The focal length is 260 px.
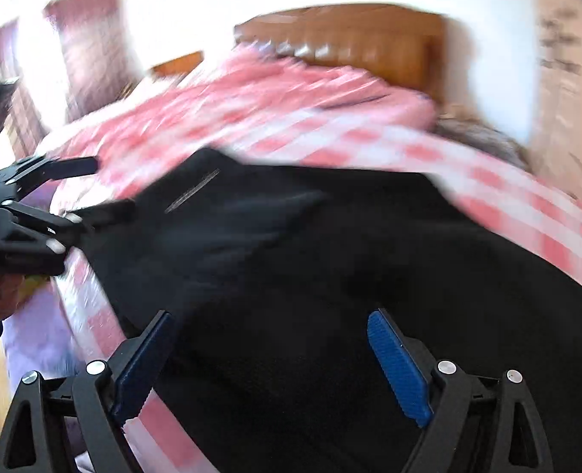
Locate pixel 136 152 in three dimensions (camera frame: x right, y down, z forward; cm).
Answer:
(-34.1, -19.0, 49.5)

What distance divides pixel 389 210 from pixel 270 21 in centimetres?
214.7

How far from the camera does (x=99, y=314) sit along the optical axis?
194 millimetres

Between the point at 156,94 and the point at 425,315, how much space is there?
1.502 meters

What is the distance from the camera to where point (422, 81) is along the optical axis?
120.1 centimetres

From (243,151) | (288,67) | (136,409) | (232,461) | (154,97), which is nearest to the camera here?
(136,409)

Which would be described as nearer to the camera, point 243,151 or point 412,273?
point 412,273

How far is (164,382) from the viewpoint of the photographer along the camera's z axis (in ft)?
0.464

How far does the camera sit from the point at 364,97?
3.410 ft

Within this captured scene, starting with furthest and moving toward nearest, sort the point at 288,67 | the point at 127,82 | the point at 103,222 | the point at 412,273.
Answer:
the point at 127,82, the point at 288,67, the point at 412,273, the point at 103,222

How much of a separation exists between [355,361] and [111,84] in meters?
4.335

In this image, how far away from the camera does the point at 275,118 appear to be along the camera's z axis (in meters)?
0.546

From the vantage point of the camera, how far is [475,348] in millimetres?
129

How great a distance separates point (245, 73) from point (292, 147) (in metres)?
1.115

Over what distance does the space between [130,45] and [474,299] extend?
4585 millimetres

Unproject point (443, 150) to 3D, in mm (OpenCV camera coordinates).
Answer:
(255, -142, 369)

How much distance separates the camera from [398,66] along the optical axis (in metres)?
1.213

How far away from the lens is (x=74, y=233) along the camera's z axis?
121 mm

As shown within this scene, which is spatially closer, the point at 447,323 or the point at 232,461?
the point at 232,461

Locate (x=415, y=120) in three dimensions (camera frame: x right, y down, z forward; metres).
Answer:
(0.530, -0.490, 0.954)

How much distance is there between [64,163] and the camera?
0.168 meters

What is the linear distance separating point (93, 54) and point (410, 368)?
442.6 cm

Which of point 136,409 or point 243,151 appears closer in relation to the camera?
point 136,409
